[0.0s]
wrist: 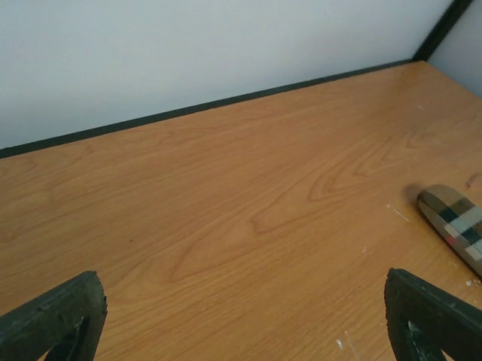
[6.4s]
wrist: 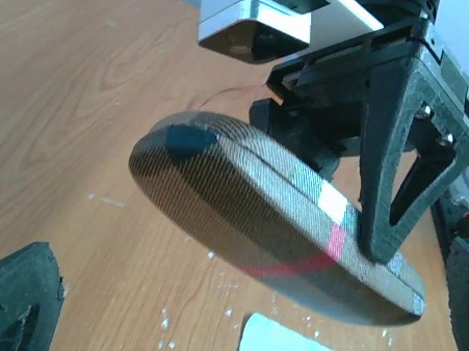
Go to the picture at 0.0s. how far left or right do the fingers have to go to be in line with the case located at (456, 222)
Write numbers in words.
Right twenty-seven centimetres
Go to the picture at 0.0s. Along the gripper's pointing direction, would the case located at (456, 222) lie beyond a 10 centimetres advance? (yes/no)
Yes
